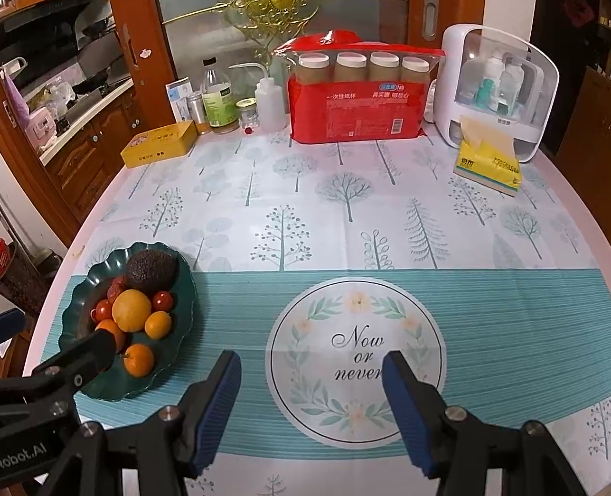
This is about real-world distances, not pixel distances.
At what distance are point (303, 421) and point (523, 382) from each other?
26.5 centimetres

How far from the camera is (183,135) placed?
0.589 meters

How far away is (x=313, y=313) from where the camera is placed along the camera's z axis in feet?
1.097

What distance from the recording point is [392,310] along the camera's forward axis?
0.329 metres

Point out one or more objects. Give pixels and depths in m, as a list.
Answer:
- dark avocado [150, 268]: 0.332 m
- large yellow citrus [131, 310]: 0.294 m
- dark green scalloped plate [183, 328]: 0.311 m

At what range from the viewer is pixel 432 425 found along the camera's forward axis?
0.225 ft

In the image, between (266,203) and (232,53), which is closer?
(266,203)

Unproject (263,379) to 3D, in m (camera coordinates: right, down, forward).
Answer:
(-0.046, 0.139, 0.285)

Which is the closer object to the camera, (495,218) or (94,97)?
(495,218)

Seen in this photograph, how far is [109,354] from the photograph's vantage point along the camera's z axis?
0.371 feet

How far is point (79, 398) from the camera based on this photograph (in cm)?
26.3

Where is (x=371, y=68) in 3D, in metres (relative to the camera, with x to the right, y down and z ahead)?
(0.119, -0.338, 0.456)

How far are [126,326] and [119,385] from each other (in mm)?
73

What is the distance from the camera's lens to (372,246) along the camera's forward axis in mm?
395

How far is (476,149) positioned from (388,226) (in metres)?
0.257

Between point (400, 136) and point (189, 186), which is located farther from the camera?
point (400, 136)

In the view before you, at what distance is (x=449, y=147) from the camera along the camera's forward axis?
1.855 ft

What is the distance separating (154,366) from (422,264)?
1.193 feet
